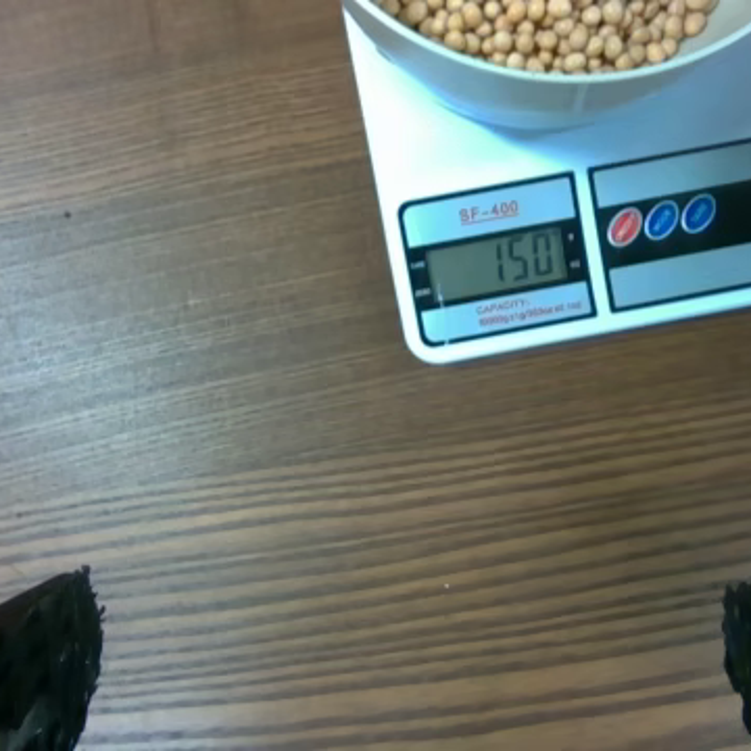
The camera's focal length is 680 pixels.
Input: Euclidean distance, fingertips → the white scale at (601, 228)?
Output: Distance is 196 mm.
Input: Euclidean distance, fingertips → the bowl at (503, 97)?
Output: Distance is 151 mm.
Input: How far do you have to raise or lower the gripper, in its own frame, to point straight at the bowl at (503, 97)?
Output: The gripper should go 59 mm up.
